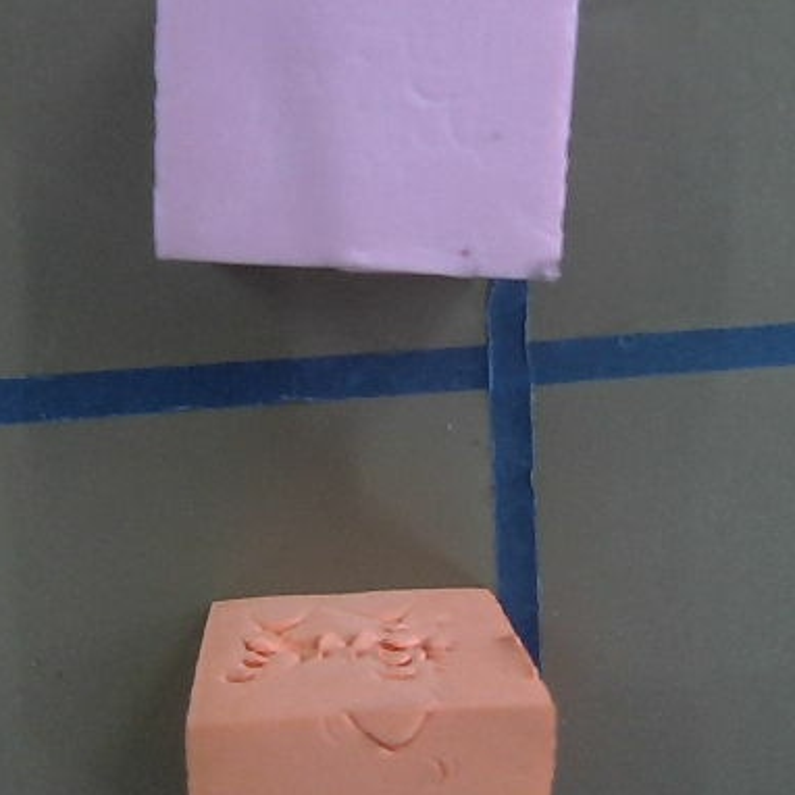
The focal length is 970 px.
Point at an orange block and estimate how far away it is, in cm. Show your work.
Position in the image: (369, 733)
Opposite edges: (188, 719), (554, 719)
Size in pixels = 554 - 188 = 366 px
True size ~ 6.0 cm
Depth = focal length * true size / size in pixels = 970 * 6.0 / 366 = 15.9 cm
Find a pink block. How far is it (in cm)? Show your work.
Position in the image: (365, 57)
Opposite edges: (155, 51), (573, 71)
Size in pixels = sqrt((573 - 155)**2 + (71 - 51)**2) = 418 px
True size ~ 6.3 cm
Depth = focal length * true size / size in pixels = 970 * 6.3 / 418 = 14.6 cm
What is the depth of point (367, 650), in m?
0.180
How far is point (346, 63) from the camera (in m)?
0.145
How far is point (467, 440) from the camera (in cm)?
21.6
